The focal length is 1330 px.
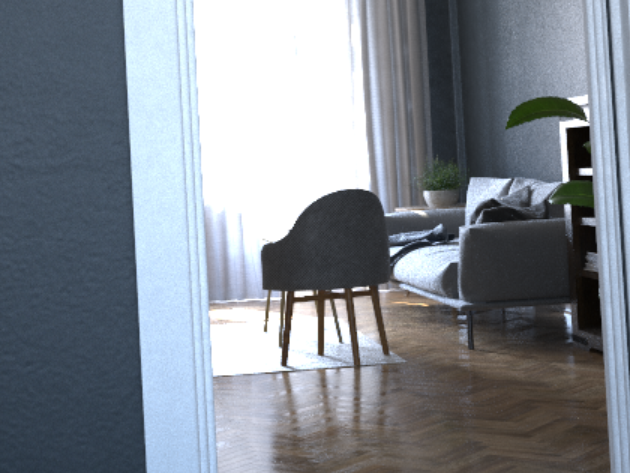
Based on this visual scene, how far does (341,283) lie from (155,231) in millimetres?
4217

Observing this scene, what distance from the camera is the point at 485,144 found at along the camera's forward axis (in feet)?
30.1

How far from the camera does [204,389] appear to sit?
1970 millimetres

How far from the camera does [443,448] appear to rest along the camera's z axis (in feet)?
14.2

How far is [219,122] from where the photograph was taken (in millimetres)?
9449

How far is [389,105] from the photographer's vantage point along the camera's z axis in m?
9.58

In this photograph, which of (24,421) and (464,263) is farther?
(464,263)

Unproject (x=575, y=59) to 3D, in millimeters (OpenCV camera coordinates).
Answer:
(1434, -977, 7317)

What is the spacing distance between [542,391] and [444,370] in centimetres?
71

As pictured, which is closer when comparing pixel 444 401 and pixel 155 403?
pixel 155 403

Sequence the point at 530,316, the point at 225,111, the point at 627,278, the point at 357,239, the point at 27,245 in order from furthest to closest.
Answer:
the point at 225,111 → the point at 530,316 → the point at 357,239 → the point at 627,278 → the point at 27,245

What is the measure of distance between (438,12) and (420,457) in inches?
240

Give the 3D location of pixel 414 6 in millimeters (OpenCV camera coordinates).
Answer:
(726, -1667, 9587)

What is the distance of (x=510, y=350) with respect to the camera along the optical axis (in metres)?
6.40

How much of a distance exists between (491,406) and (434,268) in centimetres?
204

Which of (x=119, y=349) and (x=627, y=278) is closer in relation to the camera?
(x=119, y=349)

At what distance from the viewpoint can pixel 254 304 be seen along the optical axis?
9.20 m

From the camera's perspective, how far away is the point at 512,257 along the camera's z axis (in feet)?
21.1

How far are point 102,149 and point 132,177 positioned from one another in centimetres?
7

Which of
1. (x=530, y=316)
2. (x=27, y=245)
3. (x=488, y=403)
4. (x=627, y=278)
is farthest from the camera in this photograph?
(x=530, y=316)

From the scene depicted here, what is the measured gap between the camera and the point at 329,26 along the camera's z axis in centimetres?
951

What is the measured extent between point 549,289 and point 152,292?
4745 mm

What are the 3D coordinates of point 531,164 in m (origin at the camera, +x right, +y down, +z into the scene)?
(1.33, -0.45, 8.21)
